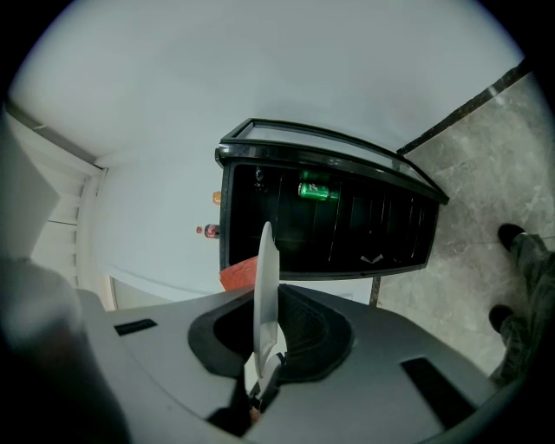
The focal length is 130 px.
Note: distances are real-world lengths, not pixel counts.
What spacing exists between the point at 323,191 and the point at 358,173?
17.6cm

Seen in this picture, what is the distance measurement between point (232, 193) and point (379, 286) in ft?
3.922

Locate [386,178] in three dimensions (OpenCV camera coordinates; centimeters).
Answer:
(36.4, -14.3, 34.5)

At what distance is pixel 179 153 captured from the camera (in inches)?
24.78

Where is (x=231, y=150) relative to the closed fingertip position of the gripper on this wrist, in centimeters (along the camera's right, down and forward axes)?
(-10.9, -24.1, 20.6)

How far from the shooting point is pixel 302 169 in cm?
36.8

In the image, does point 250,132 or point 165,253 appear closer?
point 250,132

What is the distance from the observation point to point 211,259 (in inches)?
28.01

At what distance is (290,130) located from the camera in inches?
22.38

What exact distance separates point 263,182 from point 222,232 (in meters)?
0.220

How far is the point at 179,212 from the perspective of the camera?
68.1cm

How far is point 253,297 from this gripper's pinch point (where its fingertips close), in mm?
22

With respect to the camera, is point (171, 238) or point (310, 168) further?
point (171, 238)

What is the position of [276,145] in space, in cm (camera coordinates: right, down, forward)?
(0.1, -19.6, 30.9)

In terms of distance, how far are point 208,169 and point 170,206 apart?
0.336 meters

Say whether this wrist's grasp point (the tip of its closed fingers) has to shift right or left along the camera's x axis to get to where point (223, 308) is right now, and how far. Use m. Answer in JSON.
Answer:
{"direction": "left", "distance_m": 0.024}

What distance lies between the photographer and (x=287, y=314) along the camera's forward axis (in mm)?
94

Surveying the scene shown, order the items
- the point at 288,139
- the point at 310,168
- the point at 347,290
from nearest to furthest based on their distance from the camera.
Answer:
the point at 310,168
the point at 288,139
the point at 347,290

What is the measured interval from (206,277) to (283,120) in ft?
3.222

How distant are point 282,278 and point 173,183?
2.658 ft

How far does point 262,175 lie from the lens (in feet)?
1.382

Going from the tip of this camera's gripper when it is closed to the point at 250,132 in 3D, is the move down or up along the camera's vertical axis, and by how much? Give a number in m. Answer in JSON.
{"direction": "up", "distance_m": 0.412}

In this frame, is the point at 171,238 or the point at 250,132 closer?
the point at 250,132

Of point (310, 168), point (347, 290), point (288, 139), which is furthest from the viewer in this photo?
point (347, 290)

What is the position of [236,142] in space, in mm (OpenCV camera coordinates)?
(-102, -205, 303)

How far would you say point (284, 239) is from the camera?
2.214ft

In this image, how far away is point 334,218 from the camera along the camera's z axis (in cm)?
67.0
